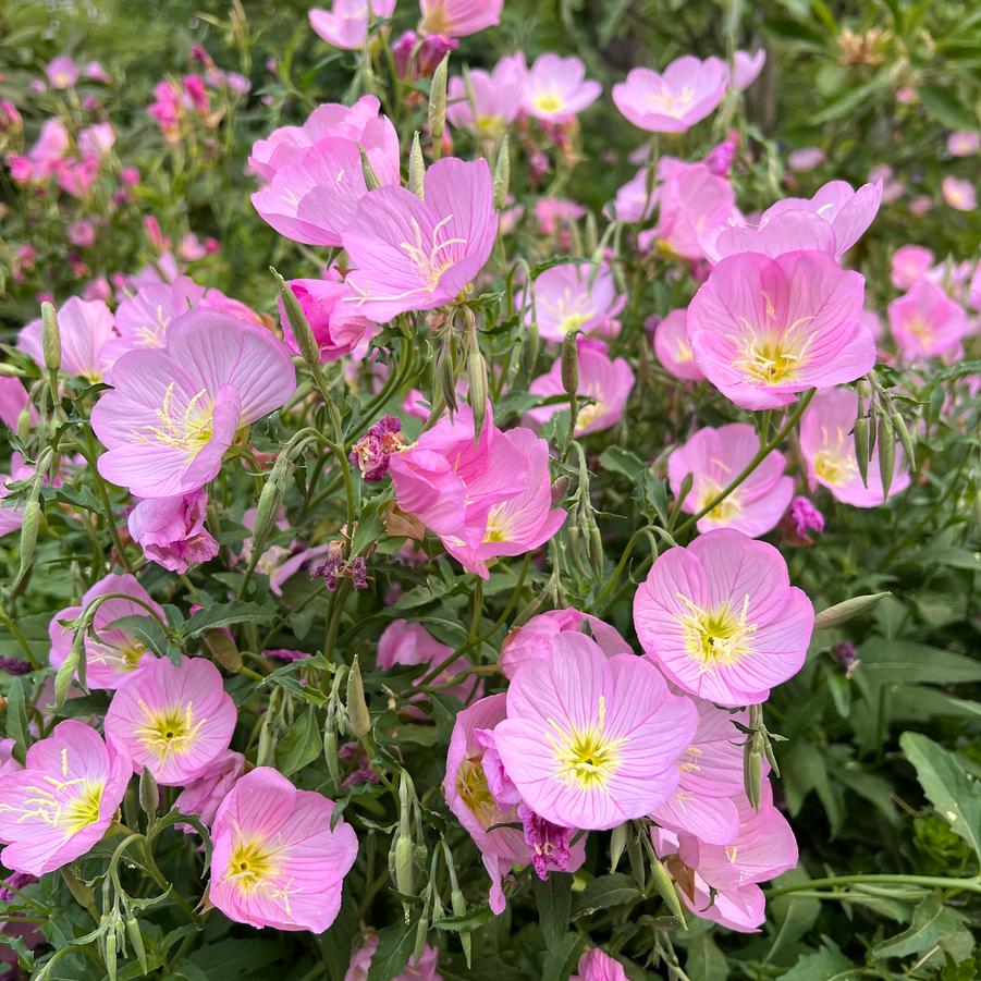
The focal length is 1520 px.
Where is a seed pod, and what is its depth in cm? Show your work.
Position in the image: (417, 169)
Opposite edges: (416, 130), (419, 199)
Apparent size = √((419 - 416)² + (199 - 130)²) = 69 px
Actual size ≈ 1.8 cm
Distance from the camera = focal length · actual size / apparent size = 1520 · 1.8 / 69 = 39.7 cm
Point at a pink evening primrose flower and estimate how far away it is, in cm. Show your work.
Position in the image: (187, 402)
Opposite edges: (105, 476), (268, 332)
Apparent size = √((268 - 105)² + (476 - 332)²) = 217 px
Actual size ≈ 5.7 cm
Distance from the camera = focal length · actual size / apparent size = 1520 · 5.7 / 217 = 39.9 cm
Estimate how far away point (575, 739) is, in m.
0.383
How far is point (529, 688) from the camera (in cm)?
37.6
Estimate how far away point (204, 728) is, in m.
0.401
